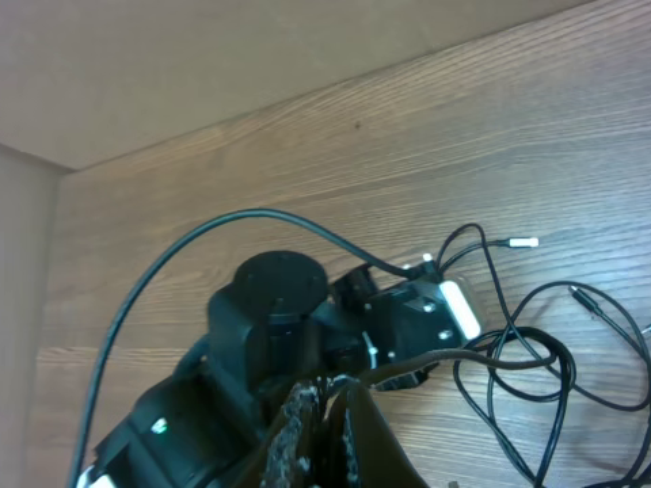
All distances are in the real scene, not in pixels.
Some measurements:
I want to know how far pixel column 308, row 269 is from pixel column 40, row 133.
approx 78.1 cm
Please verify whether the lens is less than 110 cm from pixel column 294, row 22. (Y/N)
Y.
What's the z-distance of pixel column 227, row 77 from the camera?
It's roughly 63.6 cm from the lens.
